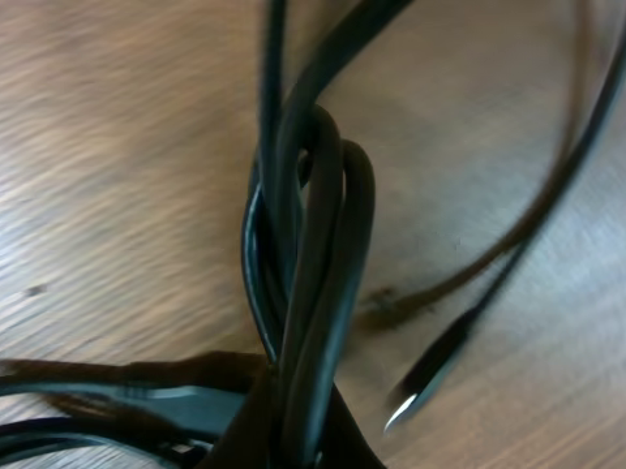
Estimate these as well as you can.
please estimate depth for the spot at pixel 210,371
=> It's roughly 14.1 cm from the lens.
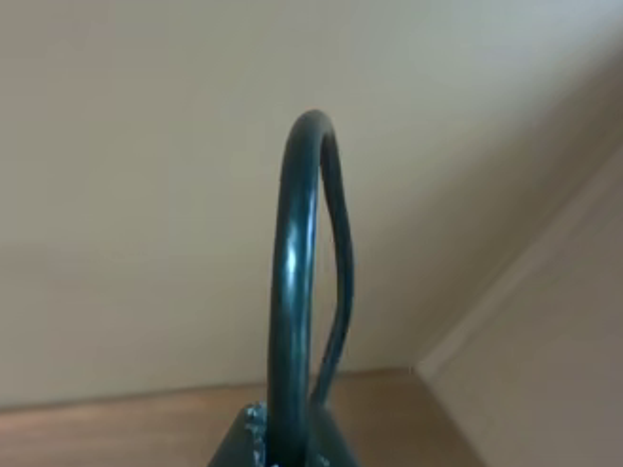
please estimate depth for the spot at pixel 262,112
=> It's roughly 49.3 cm from the lens.
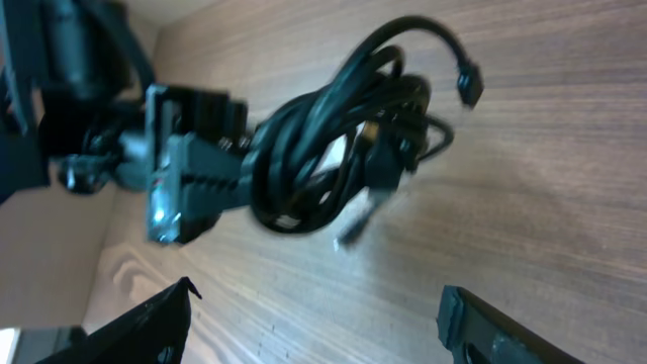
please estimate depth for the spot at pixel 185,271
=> It's roughly 58.1 cm from the lens.
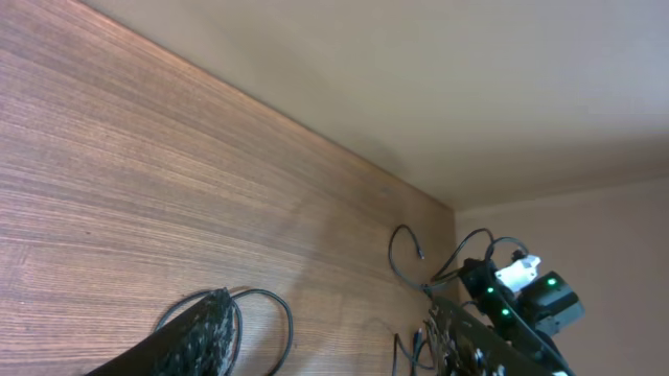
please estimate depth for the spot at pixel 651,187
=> It's roughly 72.4 cm from the lens.
